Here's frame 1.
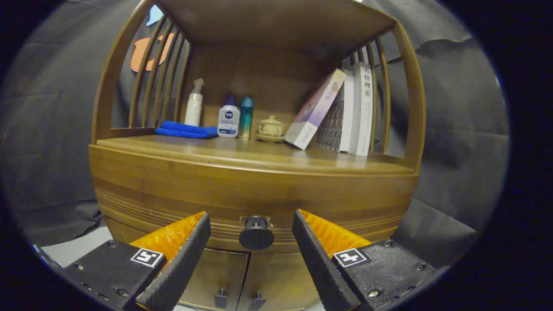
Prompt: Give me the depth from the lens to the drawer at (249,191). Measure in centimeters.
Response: ~19.8cm

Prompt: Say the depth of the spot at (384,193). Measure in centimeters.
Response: ~23.2cm

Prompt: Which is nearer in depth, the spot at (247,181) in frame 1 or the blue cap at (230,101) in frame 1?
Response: The spot at (247,181) in frame 1

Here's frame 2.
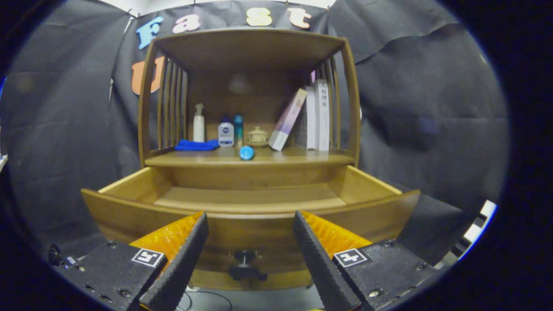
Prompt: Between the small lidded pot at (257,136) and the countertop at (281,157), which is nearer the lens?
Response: The countertop

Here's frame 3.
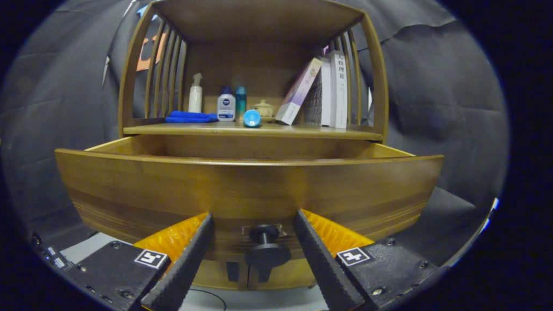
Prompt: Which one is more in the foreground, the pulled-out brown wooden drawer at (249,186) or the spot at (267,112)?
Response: The pulled-out brown wooden drawer at (249,186)

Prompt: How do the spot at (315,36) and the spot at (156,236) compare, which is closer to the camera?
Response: The spot at (156,236)

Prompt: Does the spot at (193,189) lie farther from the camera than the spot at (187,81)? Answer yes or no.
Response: No

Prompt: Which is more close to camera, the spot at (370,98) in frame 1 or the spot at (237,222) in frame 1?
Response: The spot at (237,222) in frame 1

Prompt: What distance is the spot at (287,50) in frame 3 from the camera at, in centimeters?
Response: ~59.3cm

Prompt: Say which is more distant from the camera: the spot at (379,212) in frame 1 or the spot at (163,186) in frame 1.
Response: The spot at (379,212) in frame 1

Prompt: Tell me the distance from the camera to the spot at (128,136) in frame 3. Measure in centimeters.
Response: ~24.6cm

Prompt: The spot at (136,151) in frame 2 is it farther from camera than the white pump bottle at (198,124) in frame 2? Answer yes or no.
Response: Yes

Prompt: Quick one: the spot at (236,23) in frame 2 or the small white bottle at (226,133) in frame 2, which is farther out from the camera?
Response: The spot at (236,23) in frame 2

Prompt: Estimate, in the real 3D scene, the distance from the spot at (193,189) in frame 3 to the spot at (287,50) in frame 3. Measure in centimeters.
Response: ~70.8cm

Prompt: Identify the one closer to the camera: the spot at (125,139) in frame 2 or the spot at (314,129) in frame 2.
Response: The spot at (314,129) in frame 2

